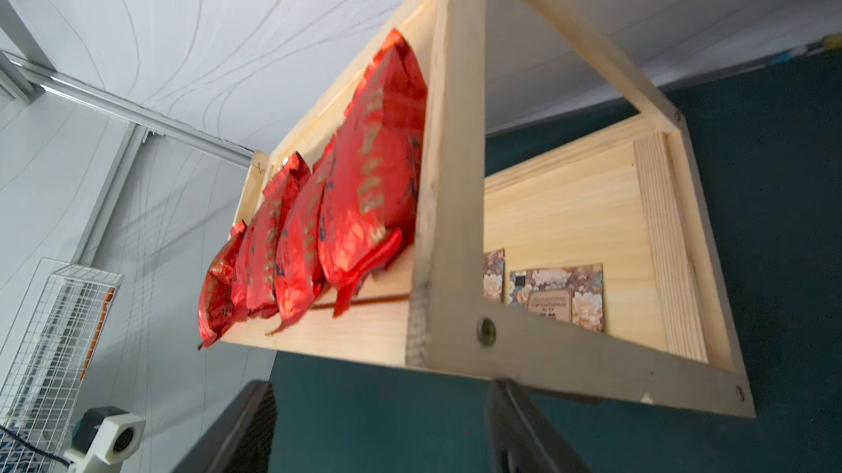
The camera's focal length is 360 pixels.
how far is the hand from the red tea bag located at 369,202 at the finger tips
~5.5 centimetres
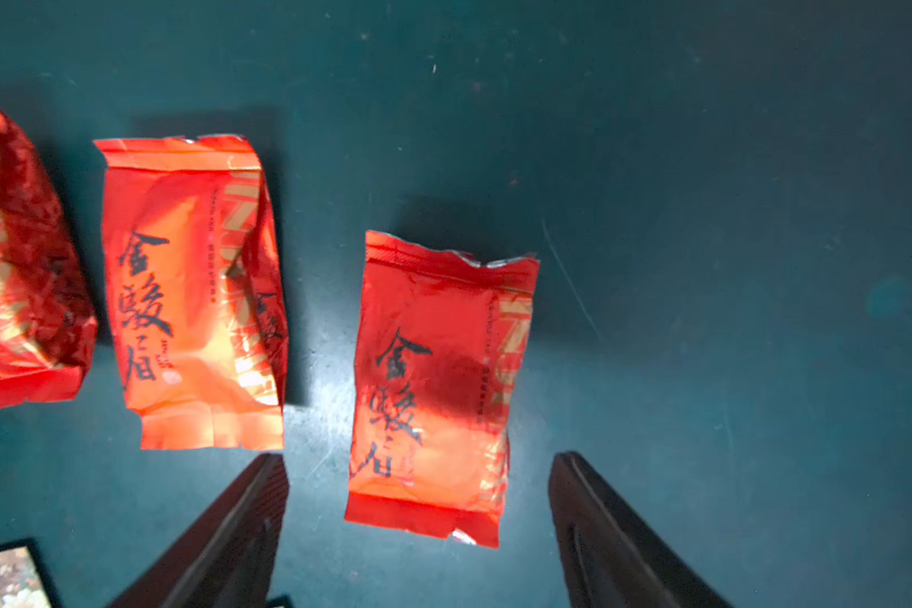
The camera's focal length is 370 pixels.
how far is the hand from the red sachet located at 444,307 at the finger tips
~4.6 centimetres
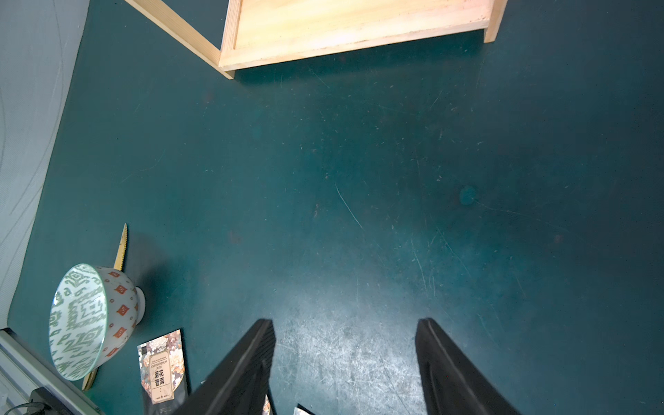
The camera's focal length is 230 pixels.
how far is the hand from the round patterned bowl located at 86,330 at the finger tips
~39.3 centimetres
